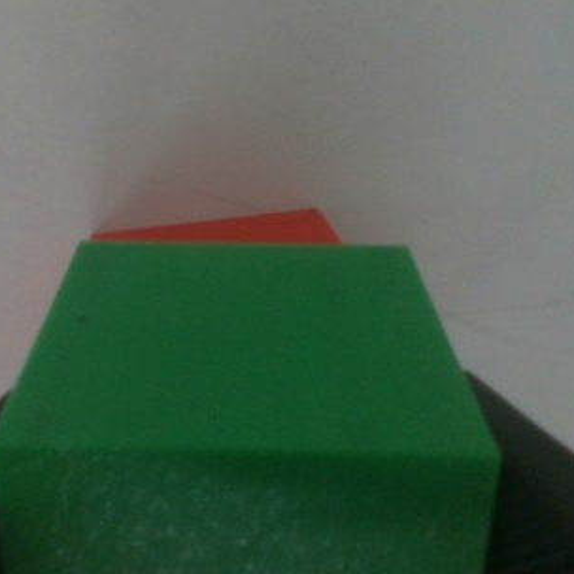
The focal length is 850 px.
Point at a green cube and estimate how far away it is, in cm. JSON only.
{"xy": [244, 433], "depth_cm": 9.3}
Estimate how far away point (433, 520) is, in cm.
9.4
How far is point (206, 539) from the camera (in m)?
0.092
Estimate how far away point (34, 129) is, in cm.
17.3
